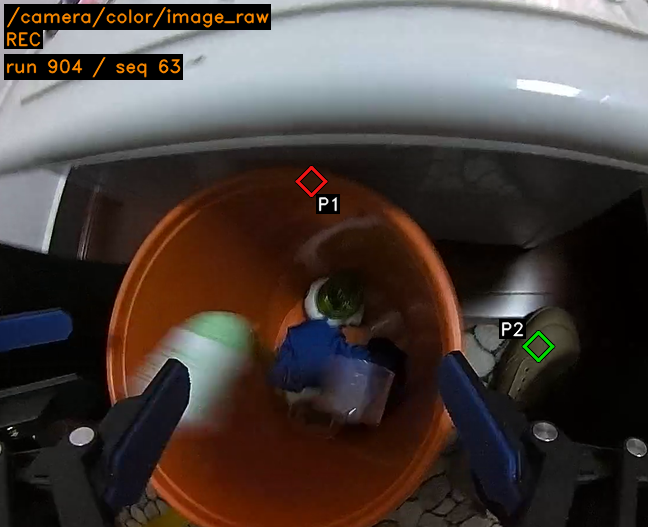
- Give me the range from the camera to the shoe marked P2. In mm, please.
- about 355 millimetres
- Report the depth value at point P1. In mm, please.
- about 214 millimetres
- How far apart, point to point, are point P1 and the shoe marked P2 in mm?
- about 326 millimetres
